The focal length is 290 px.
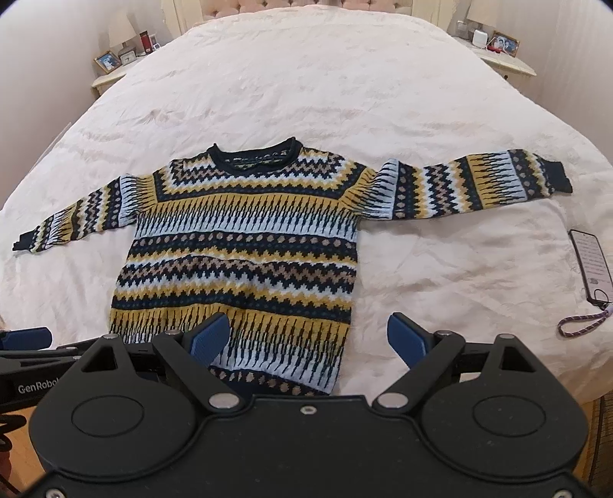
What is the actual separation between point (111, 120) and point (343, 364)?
3.174 ft

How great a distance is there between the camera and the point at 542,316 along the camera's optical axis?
30.9cm

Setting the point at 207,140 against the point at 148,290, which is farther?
the point at 207,140

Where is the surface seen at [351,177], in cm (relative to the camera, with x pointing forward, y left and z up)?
(47.8, -6.9, 13.2)

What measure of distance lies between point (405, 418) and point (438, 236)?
1.358 ft

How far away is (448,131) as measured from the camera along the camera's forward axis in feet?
1.774

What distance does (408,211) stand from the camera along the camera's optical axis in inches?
16.78

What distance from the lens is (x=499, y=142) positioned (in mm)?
501

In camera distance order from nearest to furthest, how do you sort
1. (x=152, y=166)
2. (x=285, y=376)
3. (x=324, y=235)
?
(x=285, y=376)
(x=324, y=235)
(x=152, y=166)

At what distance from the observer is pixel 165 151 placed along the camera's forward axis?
56.0cm

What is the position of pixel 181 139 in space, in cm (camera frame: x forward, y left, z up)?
(58.2, 30.5, 26.9)

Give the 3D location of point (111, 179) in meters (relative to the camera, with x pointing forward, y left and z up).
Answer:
(0.524, 0.460, 0.173)

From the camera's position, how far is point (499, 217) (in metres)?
0.401

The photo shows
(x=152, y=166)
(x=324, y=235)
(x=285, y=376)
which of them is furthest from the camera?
(x=152, y=166)

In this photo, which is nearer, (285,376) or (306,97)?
(285,376)

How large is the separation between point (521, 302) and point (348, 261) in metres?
0.269

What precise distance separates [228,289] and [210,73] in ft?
2.625

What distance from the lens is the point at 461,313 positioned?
1.128ft

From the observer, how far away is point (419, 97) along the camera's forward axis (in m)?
0.631

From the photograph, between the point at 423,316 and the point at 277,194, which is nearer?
the point at 423,316

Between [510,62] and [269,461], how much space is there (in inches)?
79.19

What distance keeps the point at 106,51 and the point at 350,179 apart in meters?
1.907

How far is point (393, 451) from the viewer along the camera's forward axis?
0.042 m
